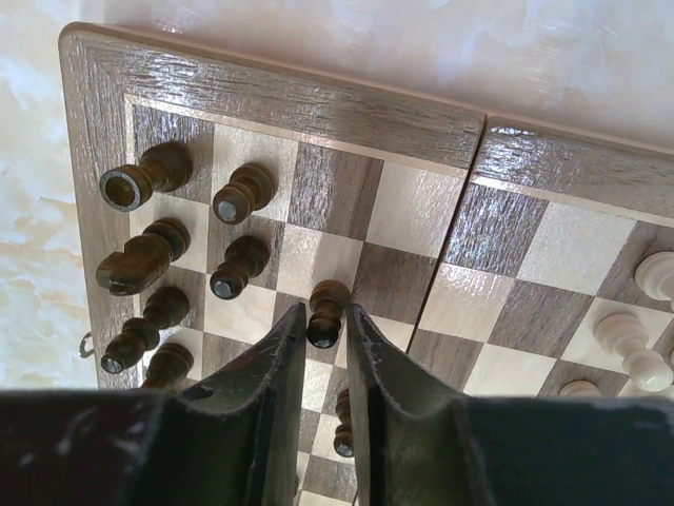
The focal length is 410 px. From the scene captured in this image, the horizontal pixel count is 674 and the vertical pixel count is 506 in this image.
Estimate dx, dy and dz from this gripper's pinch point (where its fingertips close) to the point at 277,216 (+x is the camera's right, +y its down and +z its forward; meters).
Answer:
(-0.018, -0.035, 0.004)

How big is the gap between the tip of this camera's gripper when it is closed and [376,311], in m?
0.03

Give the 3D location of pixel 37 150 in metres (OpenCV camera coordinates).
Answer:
(-0.134, -0.048, 0.183)

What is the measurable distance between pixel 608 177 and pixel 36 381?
317 mm

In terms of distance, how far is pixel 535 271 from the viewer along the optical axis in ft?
0.49

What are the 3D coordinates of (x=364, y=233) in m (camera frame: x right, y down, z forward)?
(0.010, -0.008, 0.151)

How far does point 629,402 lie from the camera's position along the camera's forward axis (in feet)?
0.11

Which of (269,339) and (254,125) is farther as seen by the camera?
(254,125)

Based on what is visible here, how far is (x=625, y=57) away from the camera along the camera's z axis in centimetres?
13.8

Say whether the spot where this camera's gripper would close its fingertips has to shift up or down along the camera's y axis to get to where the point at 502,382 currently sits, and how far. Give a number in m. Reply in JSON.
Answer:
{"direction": "down", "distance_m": 0.033}

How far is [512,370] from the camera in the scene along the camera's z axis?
0.556 ft

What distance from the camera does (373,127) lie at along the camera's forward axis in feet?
0.44

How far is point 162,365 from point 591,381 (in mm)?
181

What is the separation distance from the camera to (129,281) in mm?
132

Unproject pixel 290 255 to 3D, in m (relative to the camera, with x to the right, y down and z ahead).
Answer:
(-0.018, 0.000, 0.160)

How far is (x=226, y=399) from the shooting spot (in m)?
0.07

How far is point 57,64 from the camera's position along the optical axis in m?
0.16

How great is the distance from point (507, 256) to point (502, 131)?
0.146ft

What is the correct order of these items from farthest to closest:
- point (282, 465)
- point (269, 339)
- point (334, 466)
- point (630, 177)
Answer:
point (334, 466)
point (630, 177)
point (269, 339)
point (282, 465)

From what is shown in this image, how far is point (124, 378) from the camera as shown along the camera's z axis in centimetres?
20.6

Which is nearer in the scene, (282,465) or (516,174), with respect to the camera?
(282,465)

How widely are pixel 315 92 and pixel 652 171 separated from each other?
4.32 inches

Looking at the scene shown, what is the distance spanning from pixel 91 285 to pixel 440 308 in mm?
151

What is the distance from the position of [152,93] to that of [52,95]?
65mm

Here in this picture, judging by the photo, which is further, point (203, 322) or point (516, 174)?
point (203, 322)

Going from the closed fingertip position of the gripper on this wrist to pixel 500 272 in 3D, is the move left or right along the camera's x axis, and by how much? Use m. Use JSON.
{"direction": "right", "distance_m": 0.064}

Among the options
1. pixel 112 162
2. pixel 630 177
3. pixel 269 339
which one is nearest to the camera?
pixel 269 339
